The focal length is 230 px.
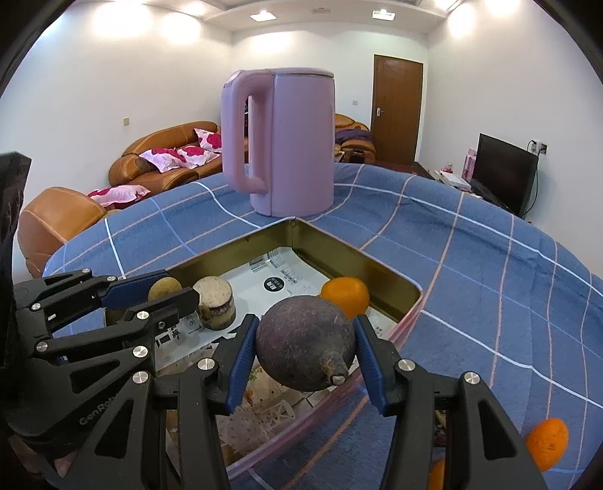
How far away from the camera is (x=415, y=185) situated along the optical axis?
0.307m

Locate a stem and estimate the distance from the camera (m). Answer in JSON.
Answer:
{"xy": [333, 367], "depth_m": 0.076}

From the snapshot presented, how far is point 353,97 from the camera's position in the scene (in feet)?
10.416

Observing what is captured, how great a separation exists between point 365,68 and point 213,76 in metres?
2.539

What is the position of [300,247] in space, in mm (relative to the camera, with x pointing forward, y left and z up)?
(243, 3, 12)

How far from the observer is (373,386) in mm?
72

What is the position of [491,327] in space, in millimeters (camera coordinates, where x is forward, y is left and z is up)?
(162, -181, -66)

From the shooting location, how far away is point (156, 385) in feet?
0.205

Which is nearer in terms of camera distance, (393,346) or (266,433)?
(393,346)

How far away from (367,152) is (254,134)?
2.982 metres

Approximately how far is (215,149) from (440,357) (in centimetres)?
297.5

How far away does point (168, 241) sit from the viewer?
268 mm

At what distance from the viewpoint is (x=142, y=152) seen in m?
1.751

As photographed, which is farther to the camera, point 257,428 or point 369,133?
point 369,133

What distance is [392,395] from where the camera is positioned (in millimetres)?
62

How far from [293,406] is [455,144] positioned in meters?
3.049

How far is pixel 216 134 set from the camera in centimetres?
258.0

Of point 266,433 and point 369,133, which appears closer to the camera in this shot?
point 266,433
